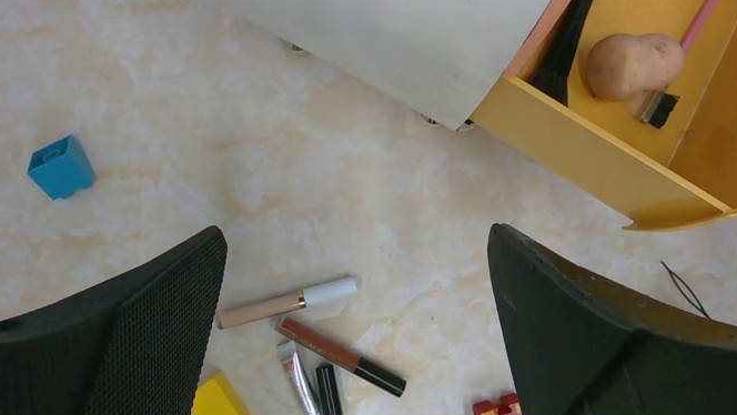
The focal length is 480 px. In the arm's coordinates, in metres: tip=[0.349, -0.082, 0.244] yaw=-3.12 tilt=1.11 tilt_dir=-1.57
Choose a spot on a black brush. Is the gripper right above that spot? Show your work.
Black brush: pixel (549, 79)
Going straight down, the gripper lands at: (341, 268)
Error right in the picture ≈ 0.119 m
Error up in the picture ≈ 0.104 m
Picture right, in the arm's axes = (cos(yaw), sin(yaw)) = (cos(-3.12), sin(-3.12)) = (-1.000, -0.022)
Picture up, in the arm's axes = (-sin(yaw), cos(yaw)) = (0.022, -1.000)
Move = error right * picture right + error up * picture up = 0.119 * (-1.000, -0.022) + 0.104 * (0.022, -1.000) = (-0.117, -0.107) m
Target = tip + move = (0.349, -0.082) + (-0.117, -0.107) = (0.232, -0.189) m
Length of the move = sqrt((-0.117)^2 + (-0.107)^2) = 0.159 m
Lined up (within 0.02 m)? 0.159 >= 0.02, so no
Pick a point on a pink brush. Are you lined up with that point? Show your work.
Pink brush: pixel (703, 16)
Going straight down, the gripper lands at: (341, 268)
Error right in the picture ≈ 0.229 m
Error up in the picture ≈ 0.156 m
Picture right, in the arm's axes = (cos(yaw), sin(yaw)) = (cos(-3.12), sin(-3.12)) = (-1.000, -0.022)
Picture up, in the arm's axes = (-sin(yaw), cos(yaw)) = (0.022, -1.000)
Move = error right * picture right + error up * picture up = 0.229 * (-1.000, -0.022) + 0.156 * (0.022, -1.000) = (-0.226, -0.161) m
Target = tip + move = (0.349, -0.082) + (-0.226, -0.161) = (0.123, -0.243) m
Length of the move = sqrt((-0.226)^2 + (-0.161)^2) = 0.277 m
Lined up (within 0.02 m)? 0.277 >= 0.02, so no
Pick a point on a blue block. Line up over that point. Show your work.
Blue block: pixel (59, 168)
Going straight down, the gripper lands at: (341, 268)
Error right in the picture ≈ -0.206 m
Error up in the picture ≈ 0.067 m
Picture right, in the arm's axes = (cos(yaw), sin(yaw)) = (cos(-3.12), sin(-3.12)) = (-1.000, -0.022)
Picture up, in the arm's axes = (-sin(yaw), cos(yaw)) = (0.022, -1.000)
Move = error right * picture right + error up * picture up = -0.206 * (-1.000, -0.022) + 0.067 * (0.022, -1.000) = (0.207, -0.062) m
Target = tip + move = (0.349, -0.082) + (0.207, -0.062) = (0.556, -0.144) m
Length of the move = sqrt(0.207^2 + (-0.062)^2) = 0.216 m
Lined up already (within 0.02 m)? 0.216 >= 0.02, so no
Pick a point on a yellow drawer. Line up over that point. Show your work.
Yellow drawer: pixel (703, 173)
Going straight down, the gripper lands at: (341, 268)
Error right in the picture ≈ 0.190 m
Error up in the picture ≈ 0.044 m
Picture right, in the arm's axes = (cos(yaw), sin(yaw)) = (cos(-3.12), sin(-3.12)) = (-1.000, -0.022)
Picture up, in the arm's axes = (-sin(yaw), cos(yaw)) = (0.022, -1.000)
Move = error right * picture right + error up * picture up = 0.190 * (-1.000, -0.022) + 0.044 * (0.022, -1.000) = (-0.189, -0.048) m
Target = tip + move = (0.349, -0.082) + (-0.189, -0.048) = (0.160, -0.130) m
Length of the move = sqrt((-0.189)^2 + (-0.048)^2) = 0.195 m
Lined up already (within 0.02 m)? 0.195 >= 0.02, so no
